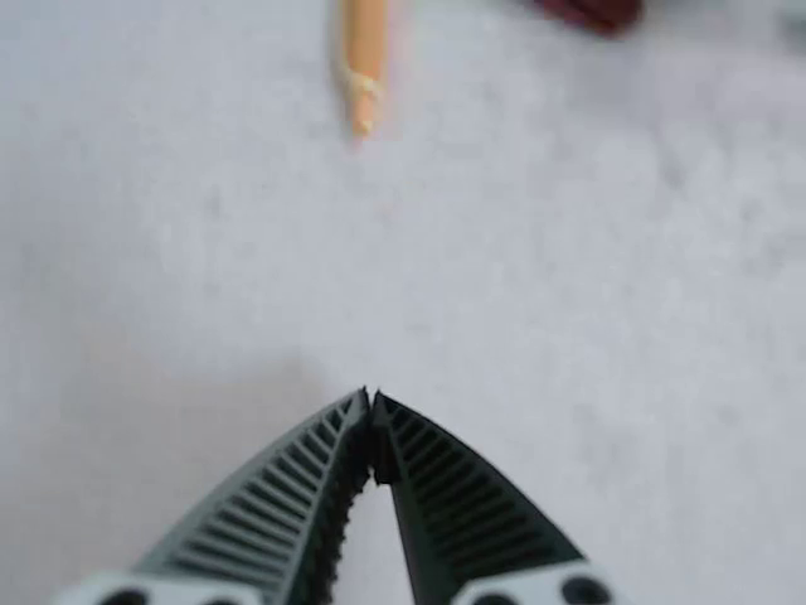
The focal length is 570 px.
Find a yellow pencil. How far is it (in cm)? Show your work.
Pixel: (364, 62)
Opposite edges: (344, 68), (383, 68)
Apparent size = 383 - 344 = 39 px
Actual size ≈ 1.3 cm
Depth = focal length * actual size / apparent size = 570 * 1.3 / 39 = 19.0 cm
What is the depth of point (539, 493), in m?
0.152
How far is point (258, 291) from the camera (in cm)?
17.4
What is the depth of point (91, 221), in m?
0.185
